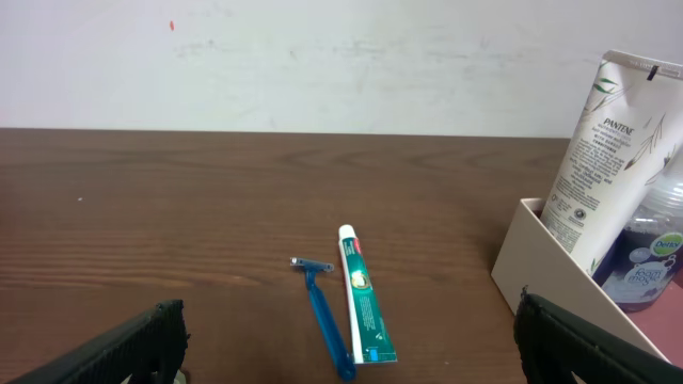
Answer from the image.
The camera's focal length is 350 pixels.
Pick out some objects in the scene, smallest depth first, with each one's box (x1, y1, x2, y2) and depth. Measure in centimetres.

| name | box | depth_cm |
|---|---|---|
| white Pantene tube | [541, 51, 683, 274] | 21.5 |
| blue disposable razor | [291, 258, 356, 381] | 25.2 |
| green toothpaste tube | [339, 225, 397, 365] | 26.3 |
| purple Dettol bottle | [594, 154, 683, 311] | 26.6 |
| white box | [492, 198, 668, 362] | 27.6 |

